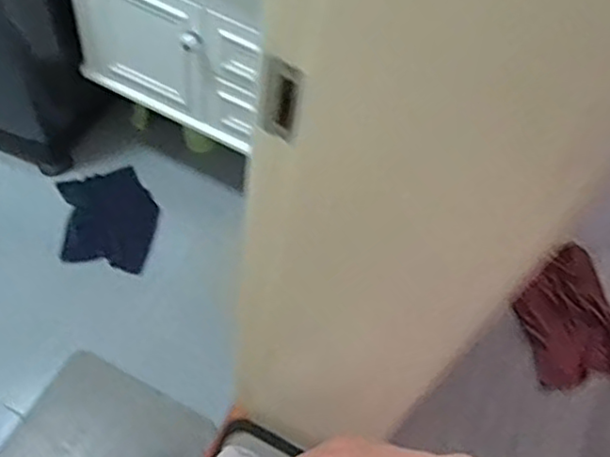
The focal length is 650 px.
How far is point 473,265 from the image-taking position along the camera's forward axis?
1712 mm

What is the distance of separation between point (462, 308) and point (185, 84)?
34.70 inches

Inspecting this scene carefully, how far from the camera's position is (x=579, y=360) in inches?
63.36

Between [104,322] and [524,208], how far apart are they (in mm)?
1124

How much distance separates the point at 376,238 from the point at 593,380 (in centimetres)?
63.7

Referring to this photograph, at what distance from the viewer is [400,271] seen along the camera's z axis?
168.5 cm

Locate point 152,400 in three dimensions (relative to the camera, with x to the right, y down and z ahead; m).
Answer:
(-0.345, 0.390, 1.471)

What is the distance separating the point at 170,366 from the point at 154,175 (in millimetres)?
528

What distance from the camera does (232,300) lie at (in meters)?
1.635

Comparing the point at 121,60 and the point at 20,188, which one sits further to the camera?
the point at 20,188

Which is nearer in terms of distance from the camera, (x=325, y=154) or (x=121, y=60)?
(x=121, y=60)

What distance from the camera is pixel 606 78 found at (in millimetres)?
1901

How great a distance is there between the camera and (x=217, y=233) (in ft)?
5.437

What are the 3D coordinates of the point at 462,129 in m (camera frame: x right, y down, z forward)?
(0.429, -0.270, 1.771)

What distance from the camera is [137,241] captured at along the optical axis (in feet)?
5.460

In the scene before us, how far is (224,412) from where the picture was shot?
1.458 metres

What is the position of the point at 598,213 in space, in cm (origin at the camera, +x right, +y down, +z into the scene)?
(78.0, -3.9, 173.2)

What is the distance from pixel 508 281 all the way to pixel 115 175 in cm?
108.3

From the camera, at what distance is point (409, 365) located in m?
1.657

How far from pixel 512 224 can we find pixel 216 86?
873 millimetres

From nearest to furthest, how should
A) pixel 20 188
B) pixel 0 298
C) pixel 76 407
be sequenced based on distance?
pixel 76 407, pixel 0 298, pixel 20 188

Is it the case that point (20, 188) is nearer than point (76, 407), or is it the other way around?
point (76, 407)

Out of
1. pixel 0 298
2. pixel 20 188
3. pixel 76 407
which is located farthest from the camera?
pixel 20 188
